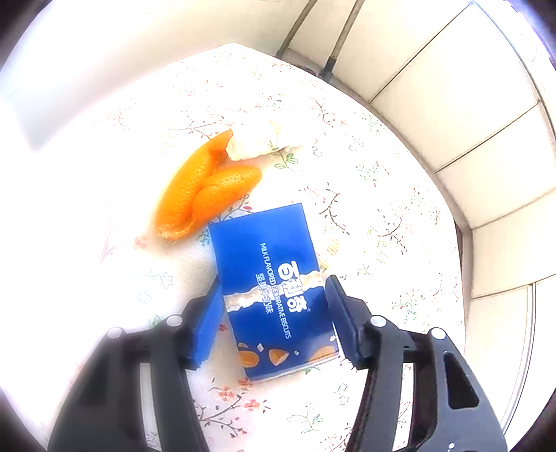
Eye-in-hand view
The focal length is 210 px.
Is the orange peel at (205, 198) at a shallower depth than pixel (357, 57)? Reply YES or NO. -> YES
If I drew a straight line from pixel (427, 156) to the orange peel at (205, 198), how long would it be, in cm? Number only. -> 90
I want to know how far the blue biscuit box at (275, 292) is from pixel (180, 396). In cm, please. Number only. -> 7
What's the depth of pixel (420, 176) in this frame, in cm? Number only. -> 25
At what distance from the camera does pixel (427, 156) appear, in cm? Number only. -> 68
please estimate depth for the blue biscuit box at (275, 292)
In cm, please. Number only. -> 11
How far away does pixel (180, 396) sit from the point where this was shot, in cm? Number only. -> 4
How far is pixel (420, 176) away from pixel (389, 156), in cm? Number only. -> 7
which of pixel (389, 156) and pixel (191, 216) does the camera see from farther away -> pixel (389, 156)
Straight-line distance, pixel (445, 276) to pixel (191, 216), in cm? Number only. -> 31
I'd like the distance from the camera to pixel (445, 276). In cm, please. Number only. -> 23
